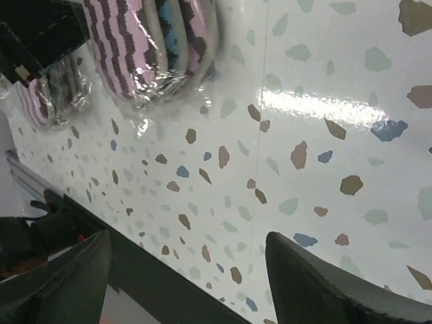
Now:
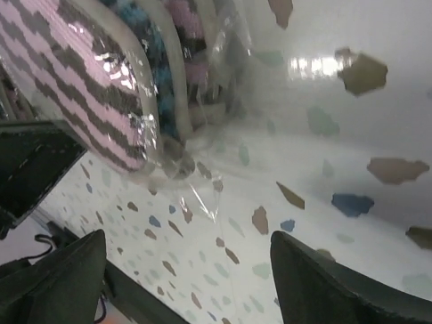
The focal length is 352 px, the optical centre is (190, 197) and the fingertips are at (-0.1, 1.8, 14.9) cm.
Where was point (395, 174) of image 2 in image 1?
[430, 99]
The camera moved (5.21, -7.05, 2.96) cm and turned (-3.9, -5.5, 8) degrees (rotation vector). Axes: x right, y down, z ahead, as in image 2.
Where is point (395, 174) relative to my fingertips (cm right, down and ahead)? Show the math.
Same point in image 1: (430, 99)
Lens distortion: small
With the camera's turn undone = (430, 99) rotated by (3.9, 5.5, -8) degrees = (470, 26)
Disparity in y = 26 - 174 = -148 px
Pixels from centre = 26 - 197 = -171 px
Depth = (focal length × move down - pixels from centre × move ahead) / disparity = (352 × (-7.05) - (-171) × 2.96) / (-148) = (-2481.6 - (-506.16)) / (-148) = -1975.44 / (-148) = 13.3 cm
Right of the camera = (x - centre x) × depth / focal length = (395 - 190) × 13.3 / 352 = 7.7 cm
Down from the camera = (y - centre y) × depth / focal length = (174 - 197) × 13.3 / 352 = -0.9 cm
Offset = (right, down, depth) - fingertips = (7.7, -0.9, 13.3) - (-0.1, 1.8, 14.9) = (7.8, -2.7, -1.6) cm
Would closing now pinch that exact spot? no
